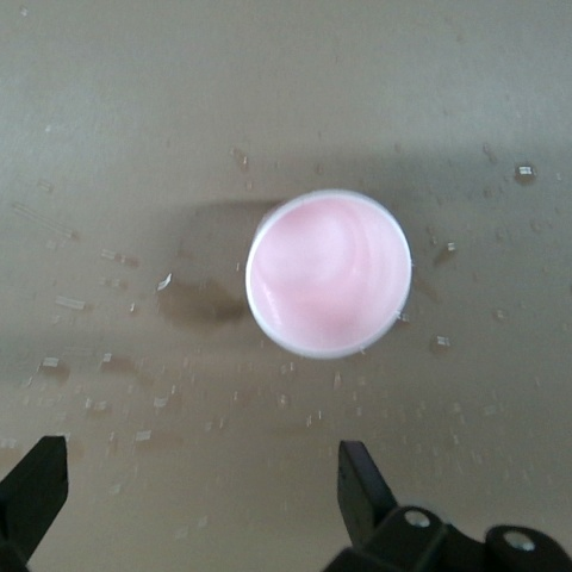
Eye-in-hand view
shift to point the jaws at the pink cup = right: 68 mm, then up: 60 mm
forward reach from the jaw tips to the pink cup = 123 mm
